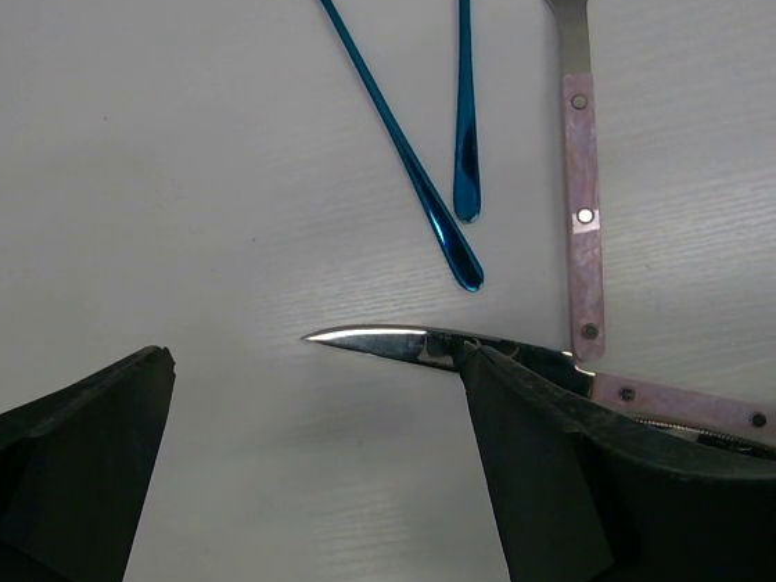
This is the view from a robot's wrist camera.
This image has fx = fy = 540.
Query: Would you agree or disagree with calling it a mistake to say the pink handle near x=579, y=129 is right of the gripper from the camera's view?
Result: disagree
Query: For someone facing the lens head-on, which arm, left or right, could reach the pink handle without crossing their body?
Result: left
